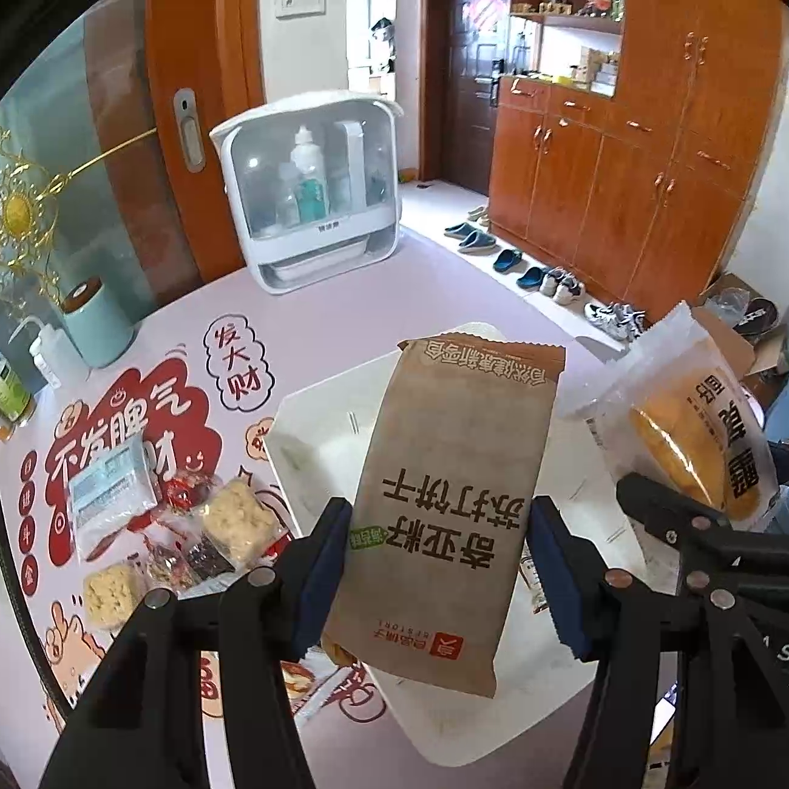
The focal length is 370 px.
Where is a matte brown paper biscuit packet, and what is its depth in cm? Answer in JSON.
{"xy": [452, 464], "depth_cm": 11.6}
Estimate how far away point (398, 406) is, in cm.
12.4
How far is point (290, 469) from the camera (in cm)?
31.8
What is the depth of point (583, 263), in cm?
172.1
